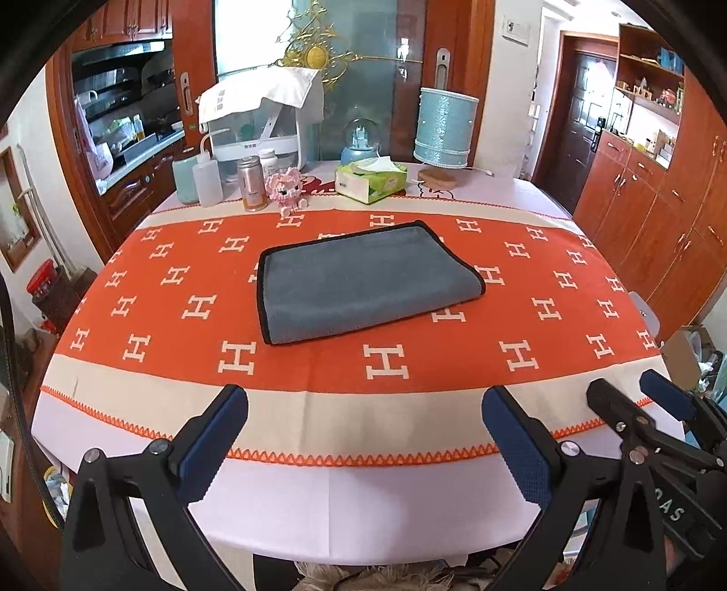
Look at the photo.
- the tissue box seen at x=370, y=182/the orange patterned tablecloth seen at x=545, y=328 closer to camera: The orange patterned tablecloth
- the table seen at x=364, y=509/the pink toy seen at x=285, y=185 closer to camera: The table
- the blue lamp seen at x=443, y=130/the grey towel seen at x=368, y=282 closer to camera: The grey towel
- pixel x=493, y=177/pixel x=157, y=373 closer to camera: Pixel x=157, y=373
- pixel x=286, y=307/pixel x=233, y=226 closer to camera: Pixel x=286, y=307
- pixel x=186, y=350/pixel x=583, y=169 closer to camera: Pixel x=186, y=350
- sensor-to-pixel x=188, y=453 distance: 6 centimeters
